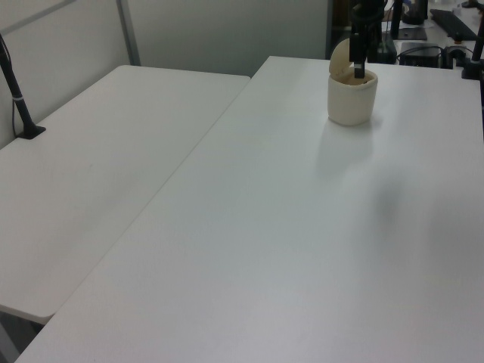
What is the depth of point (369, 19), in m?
0.965
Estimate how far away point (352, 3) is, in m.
0.967
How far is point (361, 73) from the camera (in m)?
1.016
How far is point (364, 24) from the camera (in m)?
0.973
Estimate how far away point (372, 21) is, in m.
0.968
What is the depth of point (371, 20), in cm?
96.7
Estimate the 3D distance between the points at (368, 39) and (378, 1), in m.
0.079
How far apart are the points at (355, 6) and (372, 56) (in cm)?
15.8
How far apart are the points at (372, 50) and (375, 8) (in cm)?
13.5
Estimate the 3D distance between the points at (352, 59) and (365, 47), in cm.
4.3
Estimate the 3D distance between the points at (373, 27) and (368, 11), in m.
0.066
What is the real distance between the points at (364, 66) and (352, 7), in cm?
12.4
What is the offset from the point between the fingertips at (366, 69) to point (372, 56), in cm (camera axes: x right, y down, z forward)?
2.0, -3.7, 2.0
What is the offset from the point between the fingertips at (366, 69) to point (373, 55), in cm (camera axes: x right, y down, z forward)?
2.1, -3.8, 1.8
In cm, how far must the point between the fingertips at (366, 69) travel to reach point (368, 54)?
4.9
